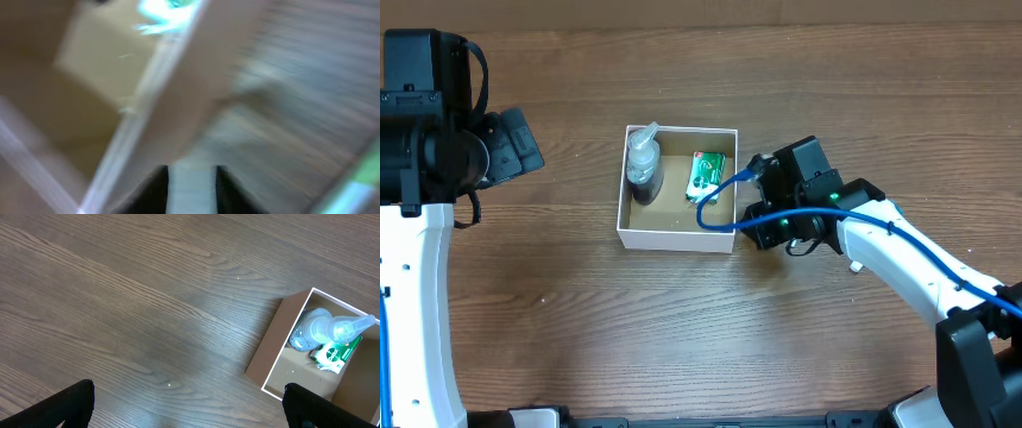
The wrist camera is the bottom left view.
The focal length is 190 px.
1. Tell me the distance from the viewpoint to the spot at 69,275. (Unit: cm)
42.4
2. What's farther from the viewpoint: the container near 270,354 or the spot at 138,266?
spot at 138,266
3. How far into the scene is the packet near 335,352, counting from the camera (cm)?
37.6
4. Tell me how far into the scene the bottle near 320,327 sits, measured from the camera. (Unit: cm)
27.3
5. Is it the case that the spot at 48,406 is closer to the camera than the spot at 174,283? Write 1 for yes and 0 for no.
1
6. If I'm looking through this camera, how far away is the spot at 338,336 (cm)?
24.6
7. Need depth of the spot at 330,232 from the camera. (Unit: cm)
41.9
